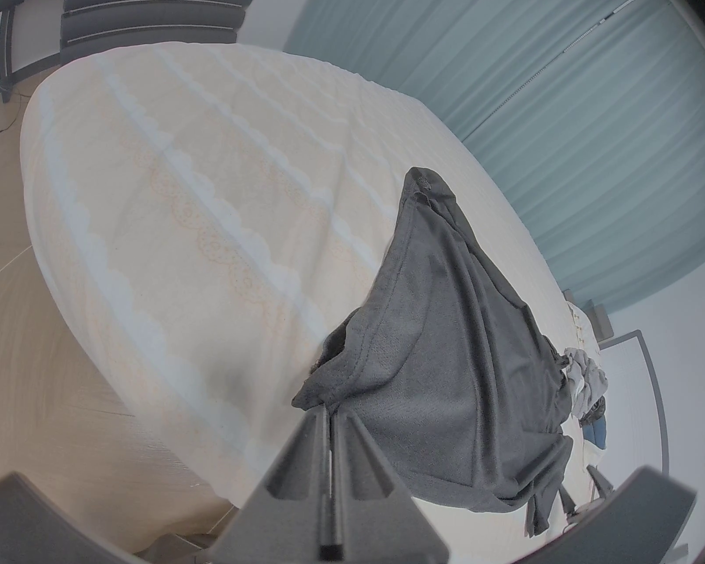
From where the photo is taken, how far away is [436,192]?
258mm

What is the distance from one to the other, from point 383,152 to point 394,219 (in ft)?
0.463

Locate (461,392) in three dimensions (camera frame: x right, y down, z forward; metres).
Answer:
(0.089, 0.086, 0.163)

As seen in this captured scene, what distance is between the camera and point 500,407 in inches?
7.01

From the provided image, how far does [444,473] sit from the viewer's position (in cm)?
12.5

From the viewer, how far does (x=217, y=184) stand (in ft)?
0.421

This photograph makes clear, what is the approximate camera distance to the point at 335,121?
264 mm

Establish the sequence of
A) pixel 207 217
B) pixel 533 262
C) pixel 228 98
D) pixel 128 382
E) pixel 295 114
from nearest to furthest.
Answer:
1. pixel 128 382
2. pixel 207 217
3. pixel 228 98
4. pixel 295 114
5. pixel 533 262

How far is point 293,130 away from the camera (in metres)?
0.201

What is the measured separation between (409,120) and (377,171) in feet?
1.474

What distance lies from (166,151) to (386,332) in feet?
0.637

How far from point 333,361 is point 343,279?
6.3 centimetres

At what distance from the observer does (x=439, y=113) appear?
122.8 centimetres

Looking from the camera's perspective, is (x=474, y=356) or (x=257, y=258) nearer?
(x=257, y=258)

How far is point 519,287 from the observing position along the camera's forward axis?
43.0cm

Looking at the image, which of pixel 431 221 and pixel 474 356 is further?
pixel 431 221

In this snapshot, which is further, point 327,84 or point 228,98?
point 327,84

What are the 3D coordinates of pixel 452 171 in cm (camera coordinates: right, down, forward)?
(24.4, -26.6, 50.5)

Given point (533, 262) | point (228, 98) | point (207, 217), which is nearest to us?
point (207, 217)

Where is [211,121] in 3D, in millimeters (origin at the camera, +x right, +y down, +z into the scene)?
(-115, -139, 147)

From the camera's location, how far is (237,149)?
0.150 meters

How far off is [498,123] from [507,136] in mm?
94

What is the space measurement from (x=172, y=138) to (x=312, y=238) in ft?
0.434
